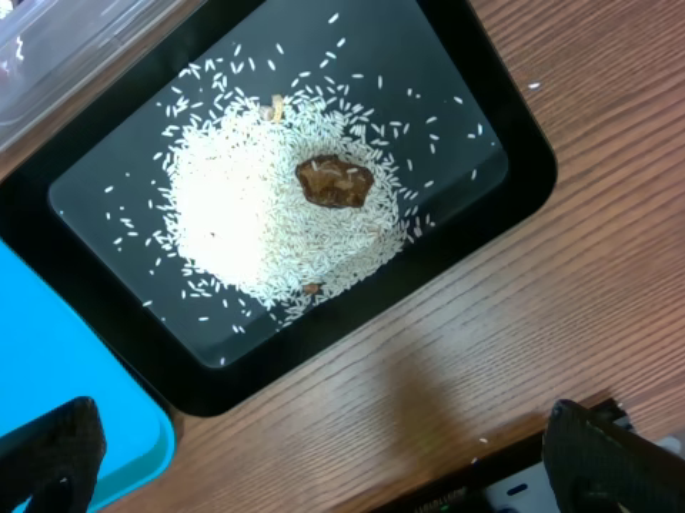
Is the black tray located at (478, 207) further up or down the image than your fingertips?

up

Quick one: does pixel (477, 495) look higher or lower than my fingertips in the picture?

lower

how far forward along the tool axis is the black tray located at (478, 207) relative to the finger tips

20.6cm

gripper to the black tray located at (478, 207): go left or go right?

right

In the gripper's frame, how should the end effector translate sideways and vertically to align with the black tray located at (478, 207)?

right by 9.7cm, down by 2.2cm

